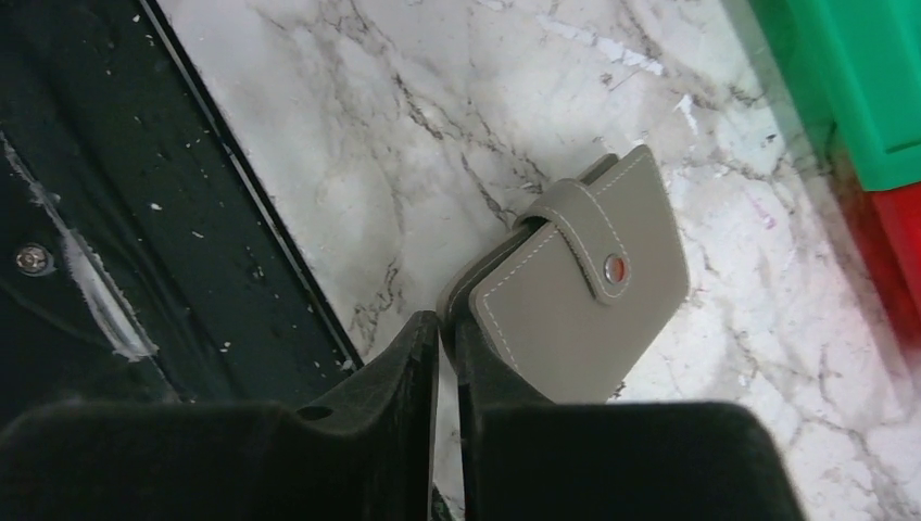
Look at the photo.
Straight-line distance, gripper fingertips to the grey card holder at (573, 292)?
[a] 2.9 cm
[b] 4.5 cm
[b]
